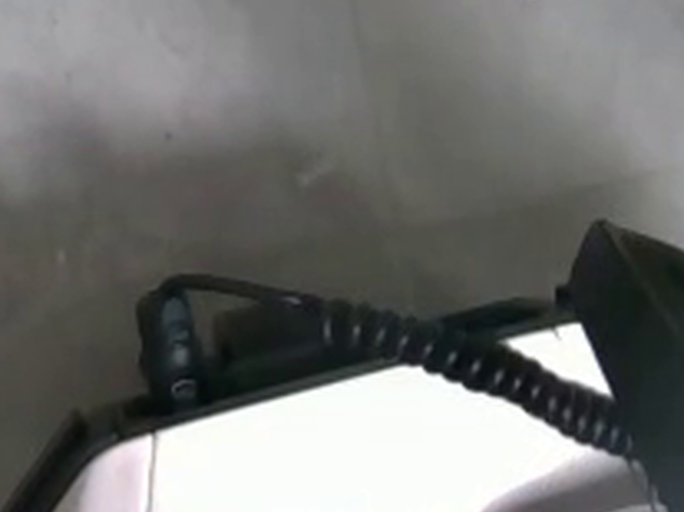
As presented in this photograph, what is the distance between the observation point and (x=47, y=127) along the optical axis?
2.096 ft

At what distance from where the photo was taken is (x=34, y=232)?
25.41 inches

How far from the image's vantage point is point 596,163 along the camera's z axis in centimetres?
75.0

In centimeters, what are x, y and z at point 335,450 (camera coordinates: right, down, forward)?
(-0.4, 8.1, 45.7)

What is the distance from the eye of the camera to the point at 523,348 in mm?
473

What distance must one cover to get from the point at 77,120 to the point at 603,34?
33.7 centimetres

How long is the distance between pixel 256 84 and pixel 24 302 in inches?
7.71

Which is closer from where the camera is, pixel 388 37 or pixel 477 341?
pixel 477 341

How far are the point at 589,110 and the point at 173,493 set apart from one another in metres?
0.421

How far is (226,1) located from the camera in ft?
2.178

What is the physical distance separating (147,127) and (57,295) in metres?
0.118

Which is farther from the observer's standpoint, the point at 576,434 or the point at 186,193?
the point at 186,193

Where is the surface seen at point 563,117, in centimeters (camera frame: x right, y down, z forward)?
(13.5, -8.7, 73.9)

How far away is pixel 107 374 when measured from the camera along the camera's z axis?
670mm

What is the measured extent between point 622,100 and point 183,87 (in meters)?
0.284

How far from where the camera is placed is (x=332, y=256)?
27.78 inches

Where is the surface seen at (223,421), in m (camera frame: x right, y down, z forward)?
(-0.049, 0.068, 0.443)

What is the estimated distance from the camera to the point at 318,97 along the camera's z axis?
2.261 feet

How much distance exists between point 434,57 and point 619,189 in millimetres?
152

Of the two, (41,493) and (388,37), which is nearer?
(41,493)

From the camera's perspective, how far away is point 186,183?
0.670m
